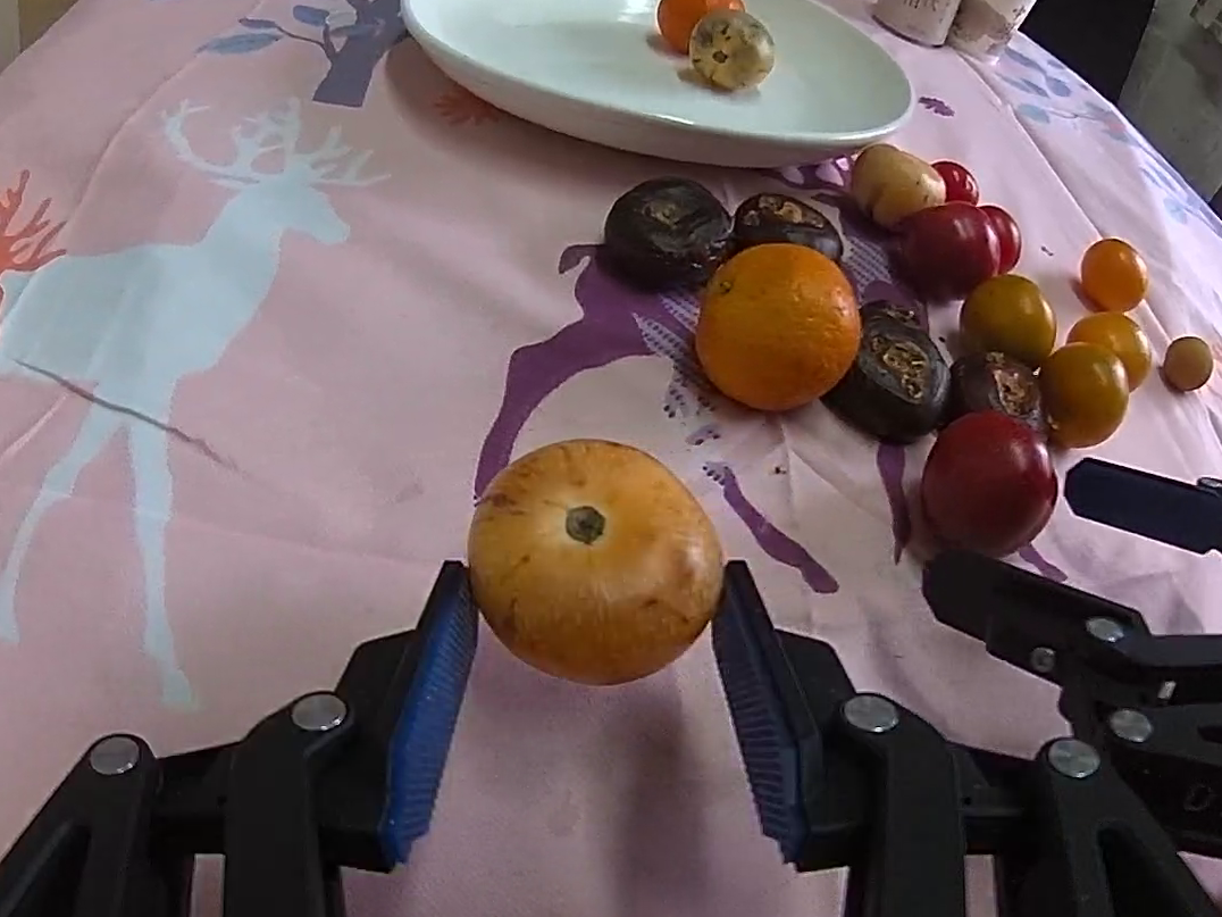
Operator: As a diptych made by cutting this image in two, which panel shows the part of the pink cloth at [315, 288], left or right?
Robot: left
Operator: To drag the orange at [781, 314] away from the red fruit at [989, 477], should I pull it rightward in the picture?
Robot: no
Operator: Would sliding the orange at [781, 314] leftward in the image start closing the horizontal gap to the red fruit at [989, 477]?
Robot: no
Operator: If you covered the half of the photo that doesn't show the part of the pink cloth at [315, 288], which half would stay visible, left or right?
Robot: left
